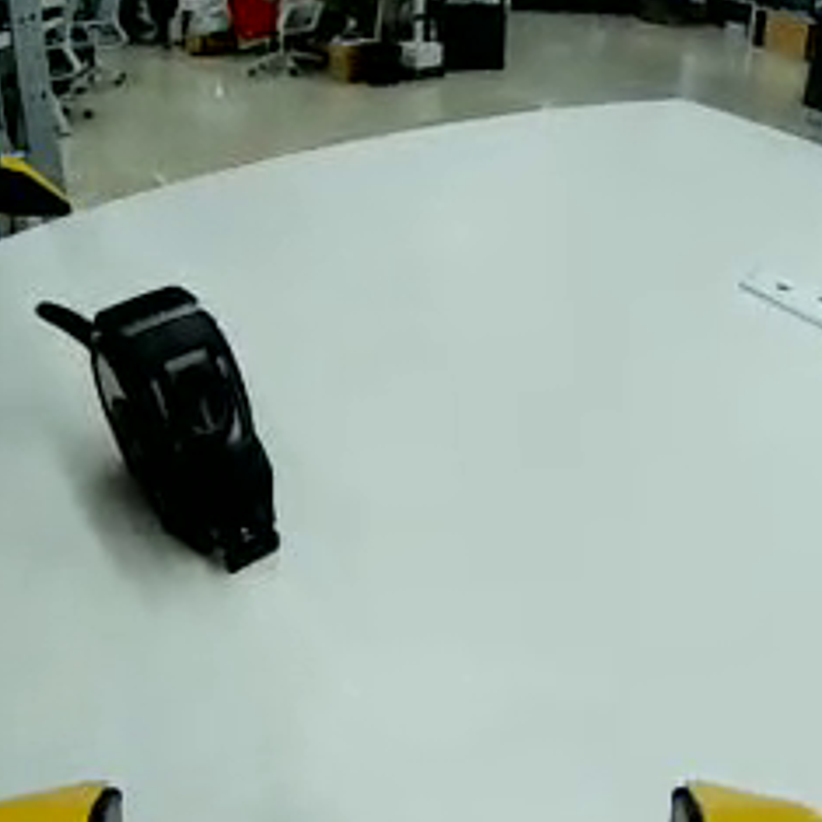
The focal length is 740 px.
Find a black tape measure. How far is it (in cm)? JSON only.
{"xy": [166, 372], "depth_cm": 25.9}
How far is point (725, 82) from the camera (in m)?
4.507
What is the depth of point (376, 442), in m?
0.340
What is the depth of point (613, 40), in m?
5.018
